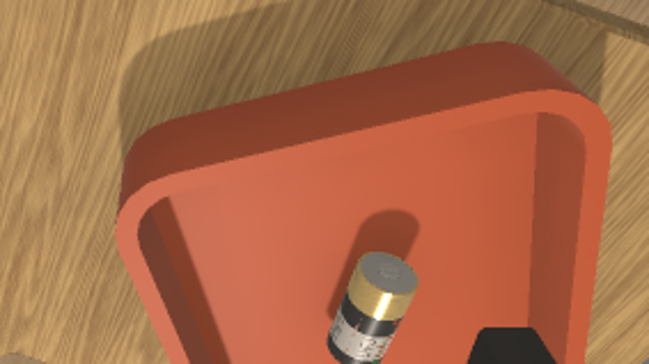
camera to the tray at x=303, y=239 distance pls
=> about 27.7 cm
Measured from the camera, is the spot at pixel x=63, y=40 farther than the battery at x=373, y=309? Return a boolean.
=> false
Can you measure the battery at x=373, y=309 to the tray at x=303, y=239?
=> about 4.0 cm
Please tell me whether the spot at pixel x=45, y=79 or the spot at pixel x=423, y=355 is farther from the camera.
=> the spot at pixel x=423, y=355
